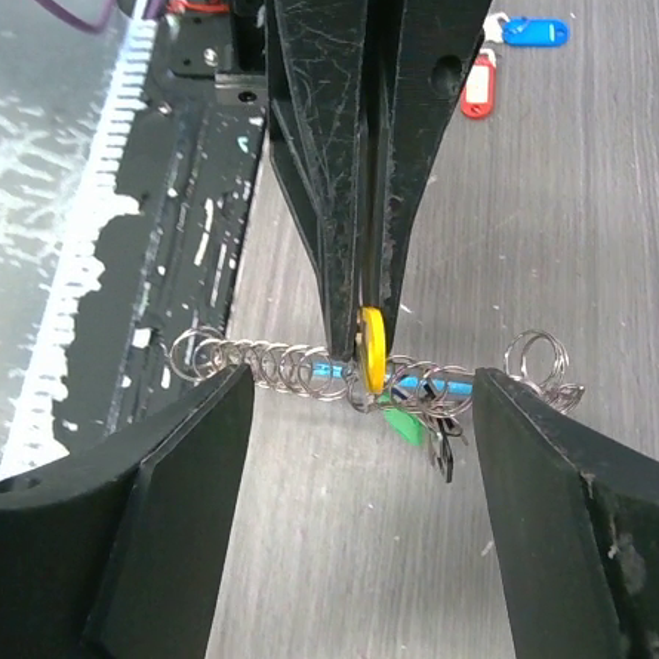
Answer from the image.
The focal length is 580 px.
Is the blue-tagged key near (x=520, y=30) farther than 24 centimetres from the gripper's fingertips by straight-line distance? Format: JSON
Answer: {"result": true}
are my fingertips left of the red-tagged key near (x=482, y=82)? Format: JSON
Answer: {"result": true}
